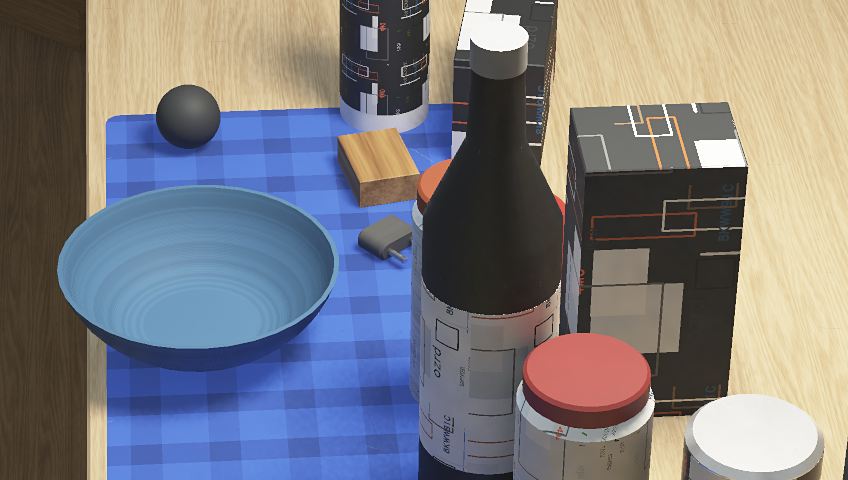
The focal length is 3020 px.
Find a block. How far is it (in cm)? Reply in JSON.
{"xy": [377, 167], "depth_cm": 195.7}
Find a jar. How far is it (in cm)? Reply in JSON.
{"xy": [584, 411], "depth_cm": 158.0}
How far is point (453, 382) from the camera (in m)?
1.644
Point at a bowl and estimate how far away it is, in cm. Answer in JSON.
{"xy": [198, 275], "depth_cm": 188.2}
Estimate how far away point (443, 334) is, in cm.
163.1
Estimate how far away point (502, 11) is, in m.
2.003
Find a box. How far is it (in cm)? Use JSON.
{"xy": [657, 240], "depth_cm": 170.7}
